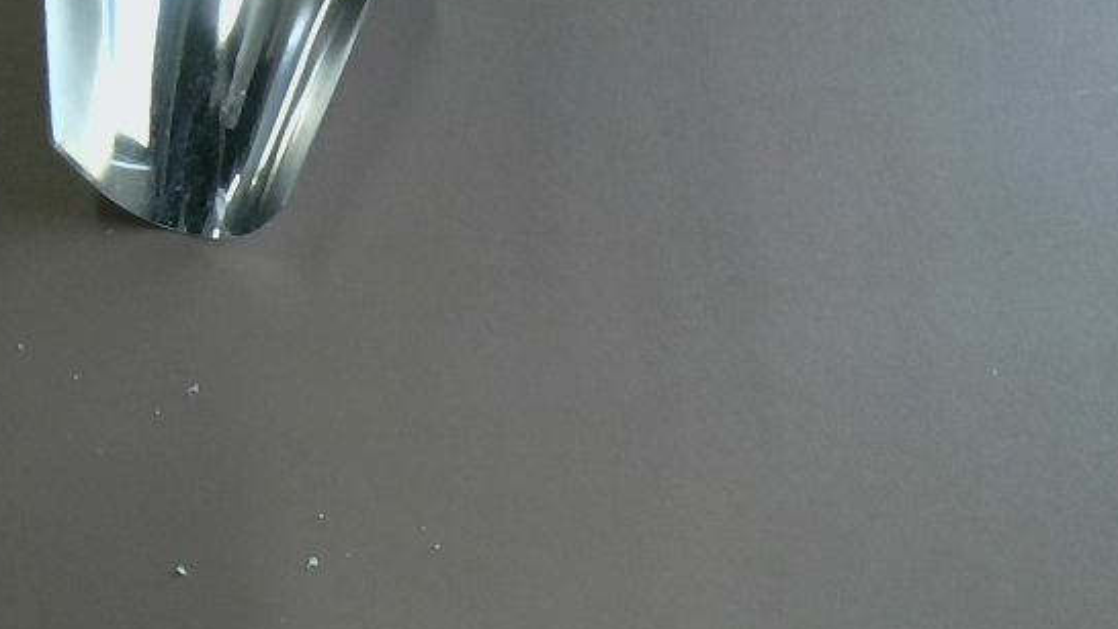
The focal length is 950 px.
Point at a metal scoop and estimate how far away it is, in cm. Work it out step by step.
Location: (199, 33)
Edge pixels: (50, 78), (336, 78)
Apparent size = 336 − 50 = 286 px
Physical size ≈ 7.9 cm
Depth = focal length × physical size / apparent size = 950 × 7.9 / 286 = 26.2 cm
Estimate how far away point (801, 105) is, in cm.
29.8
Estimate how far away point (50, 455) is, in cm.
28.9
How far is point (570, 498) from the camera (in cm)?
29.5
